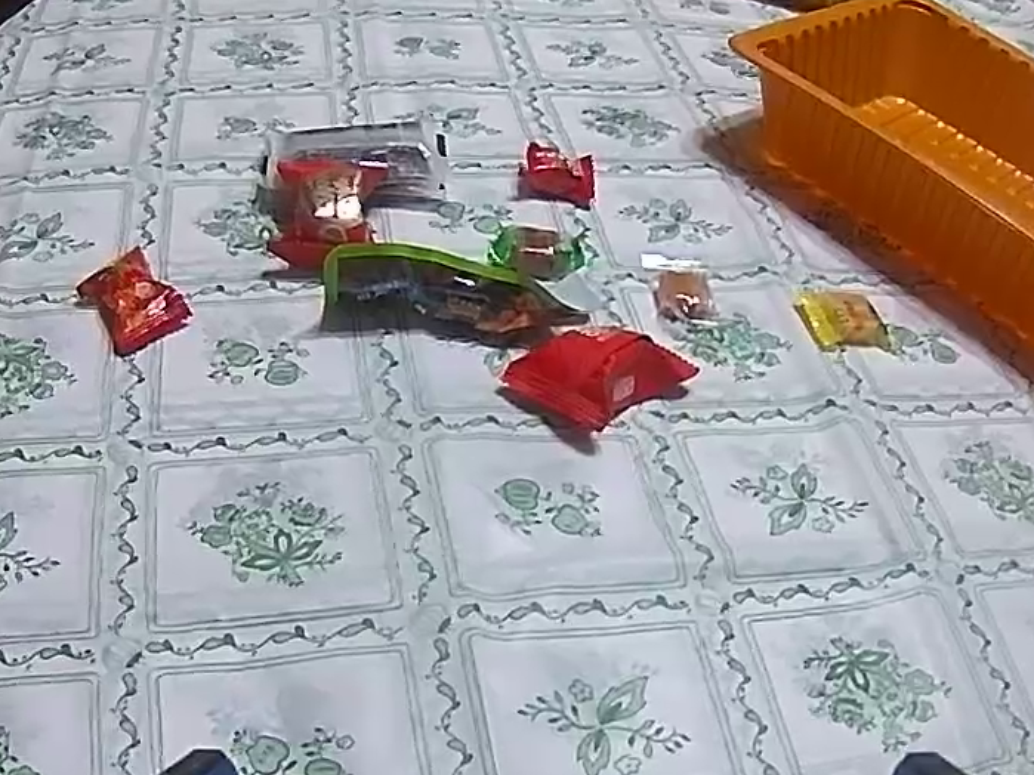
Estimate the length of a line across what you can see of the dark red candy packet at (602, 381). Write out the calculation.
True size ≈ 3.6 cm
Edge pixels: (575, 330), (619, 412)
Apparent size = √((619 − 575)² + (412 − 330)²) = 93 px
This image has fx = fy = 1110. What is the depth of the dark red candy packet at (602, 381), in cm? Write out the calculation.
Distance = focal length × true size / apparent size = 1110 × 3.6 / 93 = 43.0 cm
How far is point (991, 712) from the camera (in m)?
0.375
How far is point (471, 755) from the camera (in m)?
0.335
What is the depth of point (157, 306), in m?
0.427
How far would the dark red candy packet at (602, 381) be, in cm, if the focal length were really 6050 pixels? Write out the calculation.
Distance = focal length × true size / apparent size = 6050 × 3.6 / 93 = 234.2 cm
